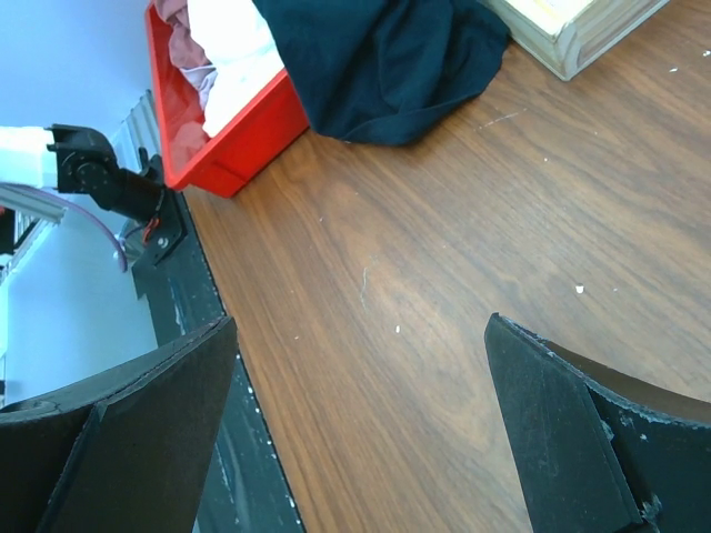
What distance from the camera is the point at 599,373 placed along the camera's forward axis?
9.3cm

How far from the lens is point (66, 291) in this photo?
0.739m

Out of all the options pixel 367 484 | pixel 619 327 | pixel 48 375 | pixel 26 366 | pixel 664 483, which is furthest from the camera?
pixel 26 366

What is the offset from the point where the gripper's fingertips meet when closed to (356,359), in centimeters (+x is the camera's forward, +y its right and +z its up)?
(22.5, -0.6, -5.6)

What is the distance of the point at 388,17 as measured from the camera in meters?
0.351

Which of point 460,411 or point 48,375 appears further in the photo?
point 48,375

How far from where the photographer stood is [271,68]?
18.01 inches

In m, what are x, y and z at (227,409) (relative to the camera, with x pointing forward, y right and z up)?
(0.441, -0.139, -0.138)

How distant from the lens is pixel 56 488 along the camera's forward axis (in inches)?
2.50

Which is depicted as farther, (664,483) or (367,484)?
(367,484)

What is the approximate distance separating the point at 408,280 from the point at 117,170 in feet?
1.373

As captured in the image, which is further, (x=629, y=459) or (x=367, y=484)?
(x=367, y=484)

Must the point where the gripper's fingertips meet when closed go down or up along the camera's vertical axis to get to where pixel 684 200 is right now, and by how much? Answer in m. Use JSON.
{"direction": "up", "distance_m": 0.064}

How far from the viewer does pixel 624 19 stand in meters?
0.308

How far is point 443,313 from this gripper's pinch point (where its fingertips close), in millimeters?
202

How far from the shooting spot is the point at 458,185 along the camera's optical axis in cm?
36.7

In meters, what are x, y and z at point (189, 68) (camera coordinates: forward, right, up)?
(0.621, -0.251, 0.294)

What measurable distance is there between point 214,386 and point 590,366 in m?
0.101

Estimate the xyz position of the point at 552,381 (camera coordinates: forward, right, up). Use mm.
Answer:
(98, 42, -24)

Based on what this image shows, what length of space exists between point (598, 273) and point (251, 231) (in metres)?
0.363

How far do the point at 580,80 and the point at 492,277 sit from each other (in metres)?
0.167

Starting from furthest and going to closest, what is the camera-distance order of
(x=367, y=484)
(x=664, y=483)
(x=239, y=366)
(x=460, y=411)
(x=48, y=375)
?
(x=48, y=375) → (x=239, y=366) → (x=367, y=484) → (x=460, y=411) → (x=664, y=483)

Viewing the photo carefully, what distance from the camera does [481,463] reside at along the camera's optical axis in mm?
294

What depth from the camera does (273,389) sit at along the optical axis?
1.368 ft

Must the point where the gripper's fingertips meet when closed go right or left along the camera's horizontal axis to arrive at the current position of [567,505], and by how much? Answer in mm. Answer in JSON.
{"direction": "right", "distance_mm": 44}

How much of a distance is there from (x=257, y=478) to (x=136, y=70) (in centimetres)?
72.2

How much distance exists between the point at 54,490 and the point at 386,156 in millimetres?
393
